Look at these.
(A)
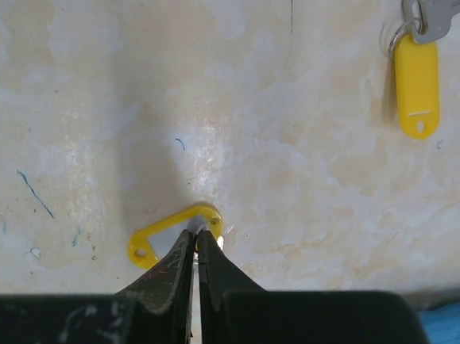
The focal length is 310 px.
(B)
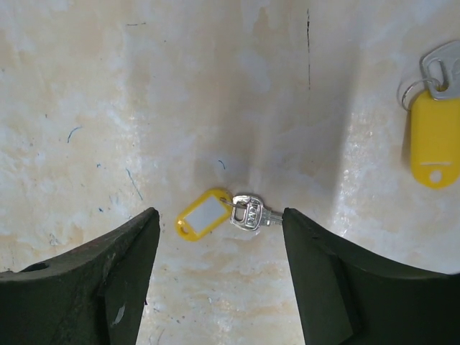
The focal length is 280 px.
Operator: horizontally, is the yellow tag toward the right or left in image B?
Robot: Right.
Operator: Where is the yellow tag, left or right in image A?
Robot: Right.
